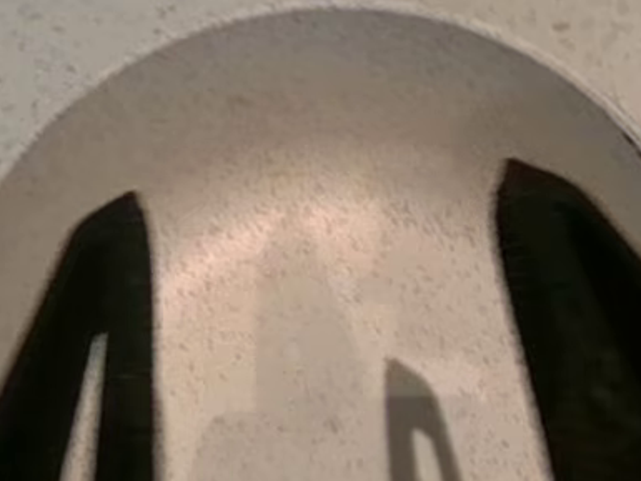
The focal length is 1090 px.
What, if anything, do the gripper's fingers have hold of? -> Nothing that can be seen.
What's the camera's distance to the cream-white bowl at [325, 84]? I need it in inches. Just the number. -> 8.0
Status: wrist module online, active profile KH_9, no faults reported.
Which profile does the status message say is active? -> The active profile is KH_9.
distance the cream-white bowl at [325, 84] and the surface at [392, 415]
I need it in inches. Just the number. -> 2.5
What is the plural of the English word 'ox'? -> Oxen
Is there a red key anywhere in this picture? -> No, there isn't.
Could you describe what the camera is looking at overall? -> The view shows a pale, speckled surface with a large curved edge arching across the top, like the rim of something round. Two dark gripper fingers come in from the left and right sides. Soft shadows and a warm patch of light fall across the middle.
